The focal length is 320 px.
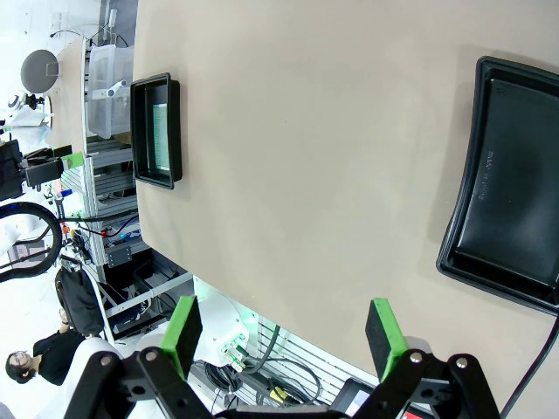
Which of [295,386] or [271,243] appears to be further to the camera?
[295,386]

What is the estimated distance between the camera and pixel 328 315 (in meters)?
0.39

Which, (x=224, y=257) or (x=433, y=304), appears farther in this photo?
(x=224, y=257)

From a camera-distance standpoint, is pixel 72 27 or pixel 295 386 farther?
pixel 72 27

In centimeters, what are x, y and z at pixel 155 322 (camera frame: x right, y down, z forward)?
(-118.6, 99.6, 270.7)

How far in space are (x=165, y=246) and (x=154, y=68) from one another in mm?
353

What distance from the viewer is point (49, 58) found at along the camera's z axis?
1.21 metres

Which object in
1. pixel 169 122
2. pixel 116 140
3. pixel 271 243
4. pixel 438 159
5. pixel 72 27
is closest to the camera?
pixel 438 159

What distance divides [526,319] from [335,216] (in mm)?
239

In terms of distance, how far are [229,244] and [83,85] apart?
1209 millimetres

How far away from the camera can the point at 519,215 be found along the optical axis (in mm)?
219

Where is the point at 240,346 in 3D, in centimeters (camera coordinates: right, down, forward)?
(-9.6, 31.6, 72.4)

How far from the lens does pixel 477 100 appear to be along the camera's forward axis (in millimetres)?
196

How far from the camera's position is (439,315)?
29.1cm

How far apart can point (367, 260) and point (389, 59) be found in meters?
0.21

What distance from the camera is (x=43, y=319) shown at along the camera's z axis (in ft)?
6.85

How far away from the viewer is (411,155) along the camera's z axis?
10.77 inches

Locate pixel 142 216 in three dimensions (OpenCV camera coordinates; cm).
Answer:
(-30.3, -0.5, 64.9)

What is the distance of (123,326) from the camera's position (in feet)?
7.37

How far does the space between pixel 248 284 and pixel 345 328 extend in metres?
0.17

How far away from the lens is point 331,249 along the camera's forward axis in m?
0.36

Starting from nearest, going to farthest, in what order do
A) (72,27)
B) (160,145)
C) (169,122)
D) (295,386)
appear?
1. (169,122)
2. (160,145)
3. (295,386)
4. (72,27)

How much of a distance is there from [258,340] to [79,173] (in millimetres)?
1280
